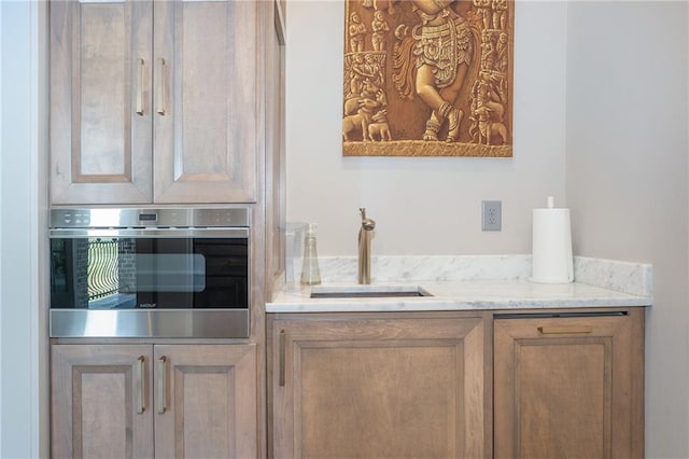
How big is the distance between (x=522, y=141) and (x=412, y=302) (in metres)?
1.00

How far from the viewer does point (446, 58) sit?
6.38 feet

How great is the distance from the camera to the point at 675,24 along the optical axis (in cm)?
140

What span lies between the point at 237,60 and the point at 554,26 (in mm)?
1412

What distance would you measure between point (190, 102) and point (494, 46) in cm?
129

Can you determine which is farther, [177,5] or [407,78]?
[407,78]

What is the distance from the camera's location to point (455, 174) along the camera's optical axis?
78.0 inches

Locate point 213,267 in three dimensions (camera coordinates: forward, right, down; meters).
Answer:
(1.39, -0.39, 0.11)

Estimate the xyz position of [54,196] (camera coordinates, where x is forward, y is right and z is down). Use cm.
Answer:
(140, -86, -10)

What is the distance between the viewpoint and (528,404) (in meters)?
1.46

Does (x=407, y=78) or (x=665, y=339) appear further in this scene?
(x=407, y=78)

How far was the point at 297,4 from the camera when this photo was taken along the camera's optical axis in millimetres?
1928

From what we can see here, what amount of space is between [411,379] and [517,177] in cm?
104

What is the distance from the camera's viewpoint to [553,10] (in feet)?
6.58

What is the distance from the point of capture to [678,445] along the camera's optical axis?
139 cm

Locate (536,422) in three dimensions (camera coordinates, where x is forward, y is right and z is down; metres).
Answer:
(1.46, 0.60, 0.60)

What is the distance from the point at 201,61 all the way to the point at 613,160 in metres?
1.43

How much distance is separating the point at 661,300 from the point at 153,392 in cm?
156

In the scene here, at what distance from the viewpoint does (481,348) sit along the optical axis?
144 cm

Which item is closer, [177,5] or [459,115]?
[177,5]

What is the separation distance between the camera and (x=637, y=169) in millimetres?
1554
